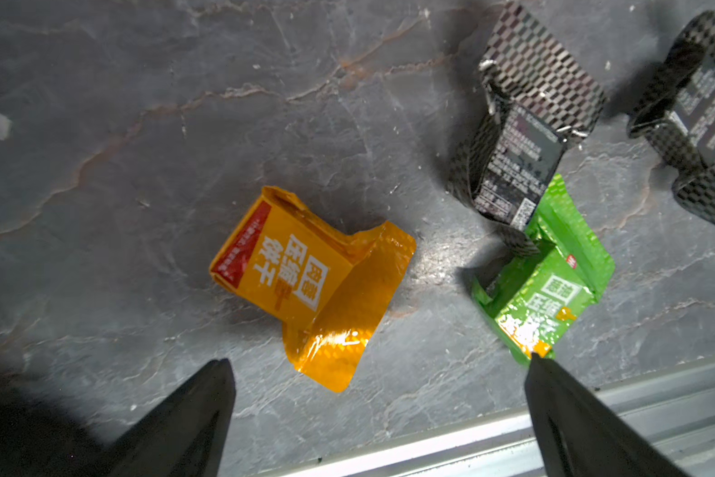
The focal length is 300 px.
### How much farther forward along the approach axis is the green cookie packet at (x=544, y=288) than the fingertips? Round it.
4 cm

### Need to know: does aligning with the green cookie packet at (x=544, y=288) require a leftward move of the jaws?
No

